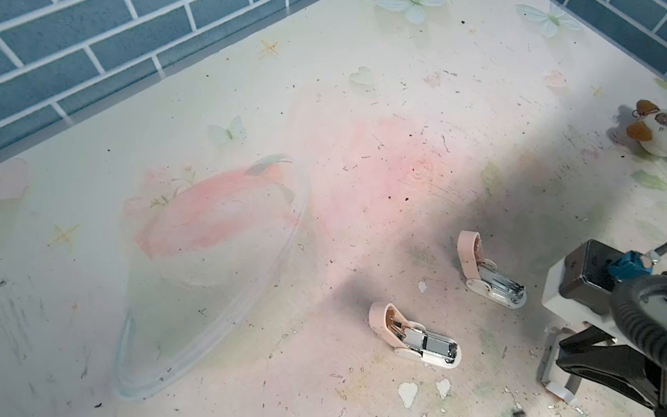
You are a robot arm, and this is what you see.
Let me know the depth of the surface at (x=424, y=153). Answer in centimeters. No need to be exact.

I'd say 44 cm.

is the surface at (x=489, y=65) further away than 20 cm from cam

yes

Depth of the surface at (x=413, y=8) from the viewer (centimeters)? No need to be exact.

I'd say 57 cm.

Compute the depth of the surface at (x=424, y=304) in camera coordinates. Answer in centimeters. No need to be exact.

35 cm or so.

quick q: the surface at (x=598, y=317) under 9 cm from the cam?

no

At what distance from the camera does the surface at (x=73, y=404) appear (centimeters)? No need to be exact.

31 cm or so.

